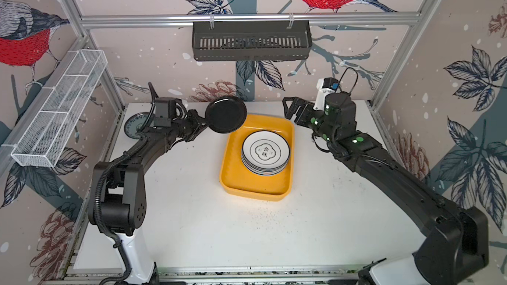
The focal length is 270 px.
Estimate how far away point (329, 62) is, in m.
1.12
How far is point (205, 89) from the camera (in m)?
1.21
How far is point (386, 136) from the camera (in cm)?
116.7
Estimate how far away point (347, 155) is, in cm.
58.2
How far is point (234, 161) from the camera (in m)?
1.02
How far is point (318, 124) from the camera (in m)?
0.68
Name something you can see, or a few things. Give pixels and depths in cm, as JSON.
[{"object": "black hanging wire basket", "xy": [290, 39], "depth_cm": 95.3}]
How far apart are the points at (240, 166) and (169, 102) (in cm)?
38.8
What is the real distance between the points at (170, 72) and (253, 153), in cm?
50.0
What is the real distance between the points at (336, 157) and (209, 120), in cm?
46.3
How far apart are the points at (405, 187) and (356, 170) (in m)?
0.10
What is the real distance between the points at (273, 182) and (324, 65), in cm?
54.4
